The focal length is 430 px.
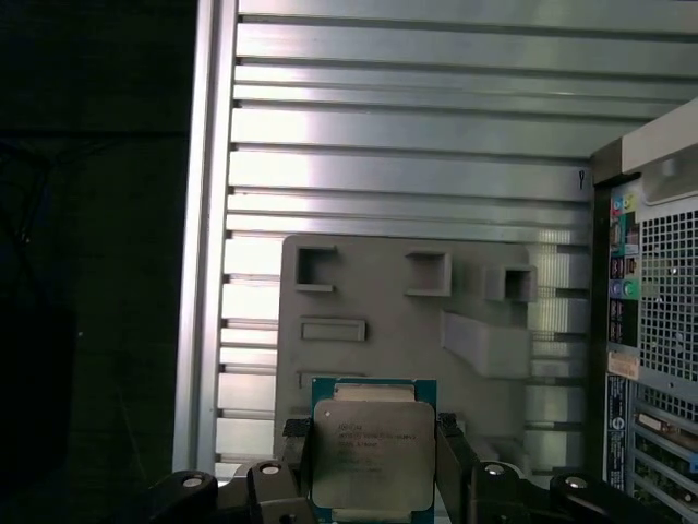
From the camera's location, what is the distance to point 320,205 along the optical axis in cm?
39.2

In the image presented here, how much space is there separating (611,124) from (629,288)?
15.7cm

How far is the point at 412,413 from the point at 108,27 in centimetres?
149.8

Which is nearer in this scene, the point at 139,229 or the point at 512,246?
the point at 512,246

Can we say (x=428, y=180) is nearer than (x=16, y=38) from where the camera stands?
Yes

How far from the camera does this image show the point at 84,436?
121.1cm

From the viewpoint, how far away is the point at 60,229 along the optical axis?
123.7cm

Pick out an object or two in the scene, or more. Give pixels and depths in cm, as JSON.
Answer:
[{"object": "grey fixture plate", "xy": [371, 296], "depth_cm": 38.1}, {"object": "cpu", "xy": [373, 442], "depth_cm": 15.0}]

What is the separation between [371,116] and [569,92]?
184 mm

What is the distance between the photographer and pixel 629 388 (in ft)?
1.151

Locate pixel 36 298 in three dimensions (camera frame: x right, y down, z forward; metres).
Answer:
(-0.877, 0.090, 1.210)

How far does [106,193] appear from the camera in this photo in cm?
123.6

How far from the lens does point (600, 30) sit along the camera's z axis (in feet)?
1.298

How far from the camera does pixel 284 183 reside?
1.286 feet

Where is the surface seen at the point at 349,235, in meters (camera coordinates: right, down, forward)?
(0.002, -0.028, 0.391)

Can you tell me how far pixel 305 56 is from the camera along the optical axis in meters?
0.396

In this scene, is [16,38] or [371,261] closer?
[371,261]

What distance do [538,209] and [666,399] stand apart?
178mm
